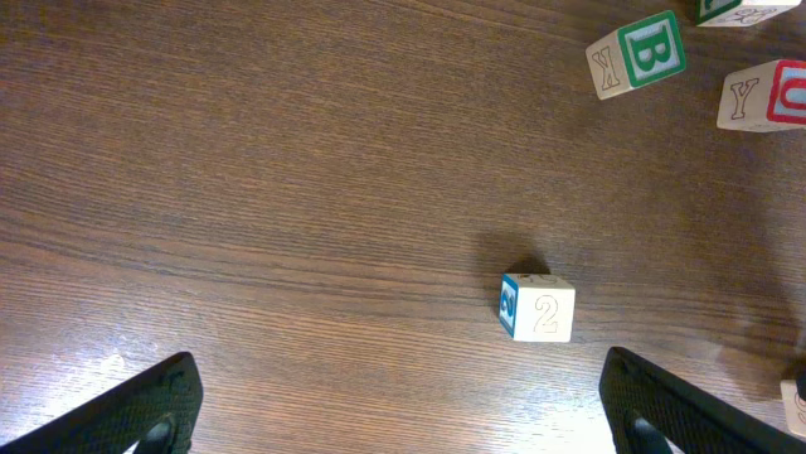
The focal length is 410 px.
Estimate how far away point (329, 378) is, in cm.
24.2
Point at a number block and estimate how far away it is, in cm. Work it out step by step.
Location: (540, 309)
Opposite edges: (535, 342), (538, 274)
Span in the image = √((538 - 535)² + (342 - 274)²) = 68 px
Actual span ≈ 3.7 cm
Distance = focal length · actual span / span in the image = 410 · 3.7 / 68 = 22.3 cm
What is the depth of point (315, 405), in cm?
24.4
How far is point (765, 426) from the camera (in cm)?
6.0
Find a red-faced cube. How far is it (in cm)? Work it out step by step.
Location: (766, 96)
Opposite edges: (761, 64), (761, 131)
Span in the image = 131 - 64 = 67 px
Actual span ≈ 3.4 cm
Distance = focal length · actual span / span in the image = 410 · 3.4 / 67 = 20.8 cm
